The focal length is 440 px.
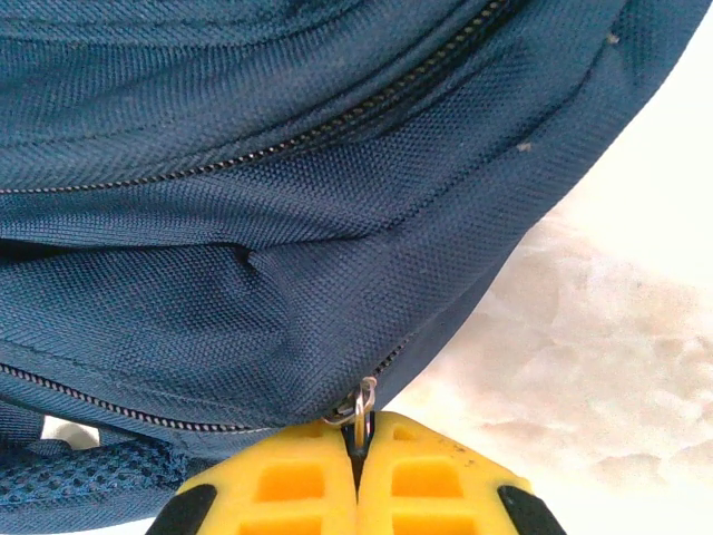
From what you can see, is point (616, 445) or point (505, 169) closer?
point (505, 169)

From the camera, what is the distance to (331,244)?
0.269 feet

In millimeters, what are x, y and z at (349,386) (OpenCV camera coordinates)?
(-1, 22, 85)

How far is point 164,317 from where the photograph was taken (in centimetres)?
9.2

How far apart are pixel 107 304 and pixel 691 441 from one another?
179 millimetres

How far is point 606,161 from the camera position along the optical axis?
16.7 cm

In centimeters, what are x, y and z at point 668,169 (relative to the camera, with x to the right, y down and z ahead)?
(11.7, -3.8, 16.3)

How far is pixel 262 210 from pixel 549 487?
135mm

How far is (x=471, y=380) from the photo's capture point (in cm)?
15.8

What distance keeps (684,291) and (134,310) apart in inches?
6.86

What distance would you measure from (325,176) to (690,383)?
148 millimetres

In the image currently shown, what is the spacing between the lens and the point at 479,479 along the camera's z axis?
6.5cm

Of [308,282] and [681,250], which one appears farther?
[681,250]

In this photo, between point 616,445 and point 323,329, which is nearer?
point 323,329

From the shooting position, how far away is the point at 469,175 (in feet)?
0.253

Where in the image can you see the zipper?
(334,128)

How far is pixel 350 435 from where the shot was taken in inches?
3.16

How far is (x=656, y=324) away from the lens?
153mm
